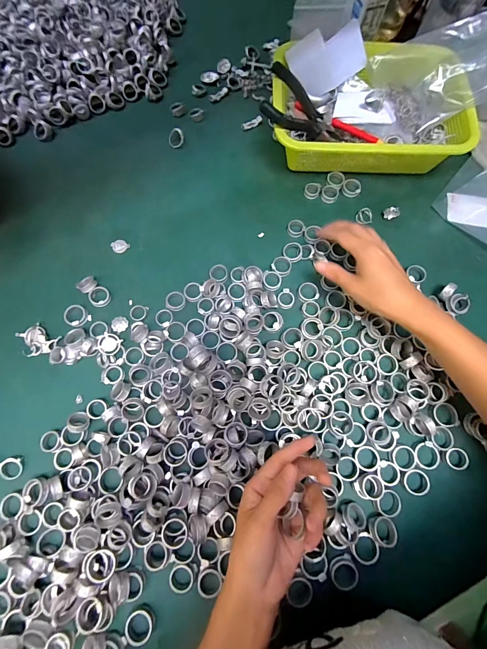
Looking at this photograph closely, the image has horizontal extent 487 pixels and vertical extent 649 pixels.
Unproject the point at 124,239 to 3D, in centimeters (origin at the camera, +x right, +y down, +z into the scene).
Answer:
(-16.9, -12.1, 42.3)

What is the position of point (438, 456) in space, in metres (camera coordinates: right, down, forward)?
(0.220, 0.149, 0.337)

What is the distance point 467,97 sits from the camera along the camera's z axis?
0.40 m

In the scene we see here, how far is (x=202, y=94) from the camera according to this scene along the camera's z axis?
1.624ft

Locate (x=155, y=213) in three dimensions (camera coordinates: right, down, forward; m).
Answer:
(-0.128, -0.162, 0.436)

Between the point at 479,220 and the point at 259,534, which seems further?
the point at 479,220

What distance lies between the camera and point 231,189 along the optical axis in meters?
0.45

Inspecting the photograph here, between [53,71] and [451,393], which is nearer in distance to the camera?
[451,393]

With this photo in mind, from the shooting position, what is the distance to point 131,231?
428 mm

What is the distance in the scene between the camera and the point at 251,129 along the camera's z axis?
482 millimetres

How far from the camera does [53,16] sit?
506mm

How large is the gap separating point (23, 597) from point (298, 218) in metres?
0.54

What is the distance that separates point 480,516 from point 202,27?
850mm

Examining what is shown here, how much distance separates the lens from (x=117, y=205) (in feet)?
1.45

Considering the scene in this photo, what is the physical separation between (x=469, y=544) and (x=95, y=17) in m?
0.92

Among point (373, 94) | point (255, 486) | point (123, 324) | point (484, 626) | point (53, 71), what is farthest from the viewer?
point (484, 626)

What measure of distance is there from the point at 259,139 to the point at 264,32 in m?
0.24

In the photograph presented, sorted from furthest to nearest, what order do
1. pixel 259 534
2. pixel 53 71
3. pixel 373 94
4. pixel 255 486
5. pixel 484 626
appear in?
1. pixel 484 626
2. pixel 53 71
3. pixel 373 94
4. pixel 255 486
5. pixel 259 534

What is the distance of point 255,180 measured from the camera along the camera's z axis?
459mm

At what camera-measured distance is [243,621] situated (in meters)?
0.24

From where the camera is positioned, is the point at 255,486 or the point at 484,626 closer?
the point at 255,486

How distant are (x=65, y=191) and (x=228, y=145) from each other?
0.26 meters

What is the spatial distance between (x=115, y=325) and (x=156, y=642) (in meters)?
0.34
